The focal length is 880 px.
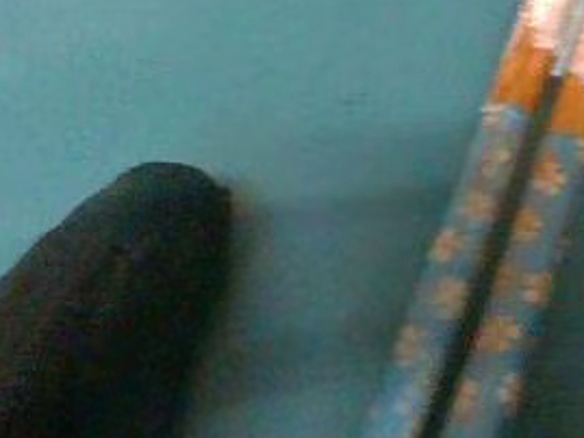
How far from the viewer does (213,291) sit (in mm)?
98

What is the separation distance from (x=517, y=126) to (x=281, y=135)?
0.096 ft

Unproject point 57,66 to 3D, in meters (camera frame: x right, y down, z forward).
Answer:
(-0.029, -0.019, 0.111)

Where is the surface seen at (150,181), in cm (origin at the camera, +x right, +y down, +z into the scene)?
(-1.4, -0.4, 9.0)

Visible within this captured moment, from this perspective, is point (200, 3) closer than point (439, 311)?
No

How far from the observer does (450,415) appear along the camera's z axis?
0.283 ft

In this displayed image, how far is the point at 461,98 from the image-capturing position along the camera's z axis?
107 mm

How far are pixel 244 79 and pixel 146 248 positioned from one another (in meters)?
0.034

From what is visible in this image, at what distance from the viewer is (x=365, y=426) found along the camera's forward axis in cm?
9.0

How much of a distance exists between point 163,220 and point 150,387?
0.051ft

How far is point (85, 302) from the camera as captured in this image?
0.075 meters

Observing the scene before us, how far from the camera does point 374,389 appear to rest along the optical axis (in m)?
0.093

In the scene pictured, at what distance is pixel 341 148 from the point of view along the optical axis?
0.347ft

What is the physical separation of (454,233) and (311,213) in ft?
0.063

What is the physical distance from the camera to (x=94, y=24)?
11.3 cm

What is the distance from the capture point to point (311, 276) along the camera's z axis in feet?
0.329

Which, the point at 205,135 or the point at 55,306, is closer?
the point at 55,306

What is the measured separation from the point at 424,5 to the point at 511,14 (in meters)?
0.012

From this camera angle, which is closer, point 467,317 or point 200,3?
point 467,317

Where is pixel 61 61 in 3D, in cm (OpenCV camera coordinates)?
(-2.8, -2.0, 11.1)

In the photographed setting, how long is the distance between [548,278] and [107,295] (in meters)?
0.043
